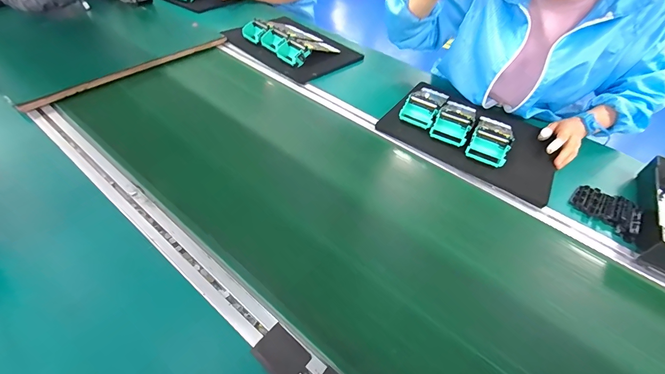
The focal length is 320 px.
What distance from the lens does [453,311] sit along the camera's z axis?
663 millimetres

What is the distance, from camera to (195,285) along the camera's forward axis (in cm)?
42.0

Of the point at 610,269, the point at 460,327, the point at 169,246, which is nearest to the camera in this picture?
the point at 169,246

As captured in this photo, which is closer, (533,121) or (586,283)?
(586,283)

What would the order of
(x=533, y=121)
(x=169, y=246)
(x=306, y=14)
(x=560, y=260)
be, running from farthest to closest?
(x=306, y=14), (x=533, y=121), (x=560, y=260), (x=169, y=246)

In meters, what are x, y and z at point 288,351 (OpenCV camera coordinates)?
(-0.052, 0.194, 0.372)

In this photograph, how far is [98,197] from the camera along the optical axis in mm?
589

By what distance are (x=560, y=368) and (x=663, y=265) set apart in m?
0.224

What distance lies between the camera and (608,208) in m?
0.552

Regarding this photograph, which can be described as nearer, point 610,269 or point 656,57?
point 610,269

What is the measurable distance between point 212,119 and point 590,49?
0.764 m

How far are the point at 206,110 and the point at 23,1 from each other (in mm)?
642

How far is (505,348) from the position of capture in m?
0.574

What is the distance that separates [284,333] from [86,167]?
0.478m

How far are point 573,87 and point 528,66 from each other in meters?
0.101

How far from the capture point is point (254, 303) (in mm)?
406

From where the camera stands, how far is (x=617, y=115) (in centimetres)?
67.5

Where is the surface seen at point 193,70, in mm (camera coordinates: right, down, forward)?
(-373, -312, 845)

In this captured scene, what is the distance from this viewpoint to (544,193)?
1.887 ft

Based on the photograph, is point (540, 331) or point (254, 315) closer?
point (254, 315)

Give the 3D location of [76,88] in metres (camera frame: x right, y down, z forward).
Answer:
(-0.541, -0.209, 0.668)

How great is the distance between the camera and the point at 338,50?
0.891m

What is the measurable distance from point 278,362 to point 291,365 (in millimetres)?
15
